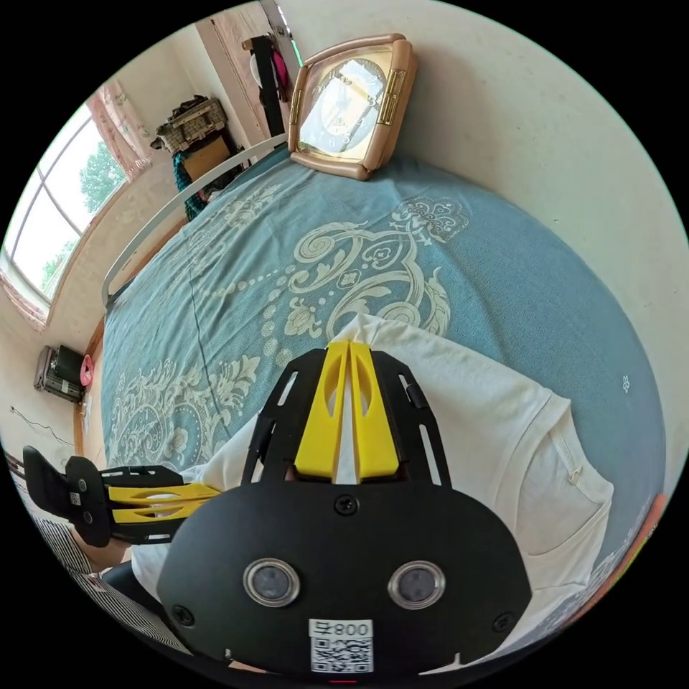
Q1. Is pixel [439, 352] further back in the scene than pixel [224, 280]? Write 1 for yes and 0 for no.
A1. 0

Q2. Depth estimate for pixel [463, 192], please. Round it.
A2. Close to 25 centimeters.

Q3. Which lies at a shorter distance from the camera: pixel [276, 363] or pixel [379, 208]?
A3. Pixel [276, 363], by the look of it.

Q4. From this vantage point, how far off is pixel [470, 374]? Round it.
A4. Its depth is about 15 centimeters.

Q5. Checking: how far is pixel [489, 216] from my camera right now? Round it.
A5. Around 22 centimeters.

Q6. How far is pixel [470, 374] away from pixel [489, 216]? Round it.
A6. Approximately 26 centimeters.

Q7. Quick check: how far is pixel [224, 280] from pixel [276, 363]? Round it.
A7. Around 19 centimeters, point to point.

